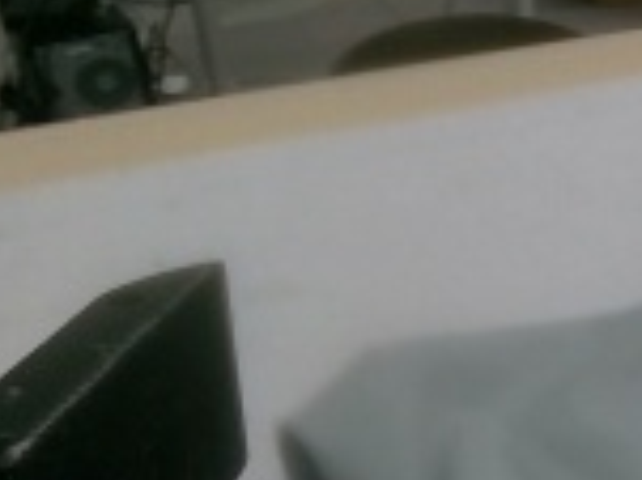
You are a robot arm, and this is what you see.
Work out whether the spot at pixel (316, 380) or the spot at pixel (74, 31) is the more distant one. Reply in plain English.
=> It's the spot at pixel (74, 31).
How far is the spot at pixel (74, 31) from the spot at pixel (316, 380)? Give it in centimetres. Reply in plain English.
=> ~133.2 cm
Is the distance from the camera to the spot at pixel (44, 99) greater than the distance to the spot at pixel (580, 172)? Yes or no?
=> Yes.
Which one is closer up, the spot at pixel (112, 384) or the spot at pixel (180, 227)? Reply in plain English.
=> the spot at pixel (112, 384)
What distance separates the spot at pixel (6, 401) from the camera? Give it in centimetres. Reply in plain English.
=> Roughly 7.4 cm.
